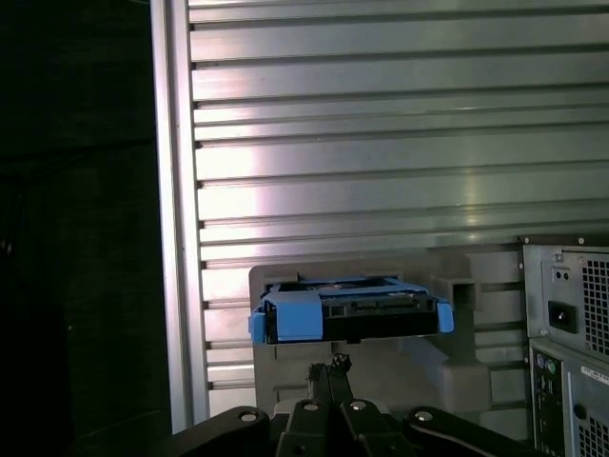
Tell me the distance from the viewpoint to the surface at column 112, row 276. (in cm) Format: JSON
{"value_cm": 118.0}
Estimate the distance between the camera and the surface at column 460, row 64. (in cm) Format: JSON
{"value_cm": 37.9}
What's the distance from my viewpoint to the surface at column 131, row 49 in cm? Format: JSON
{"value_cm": 118.4}
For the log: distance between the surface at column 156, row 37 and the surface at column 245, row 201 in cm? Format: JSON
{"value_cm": 18.7}
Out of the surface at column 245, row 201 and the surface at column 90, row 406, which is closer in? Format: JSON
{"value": "surface at column 245, row 201"}
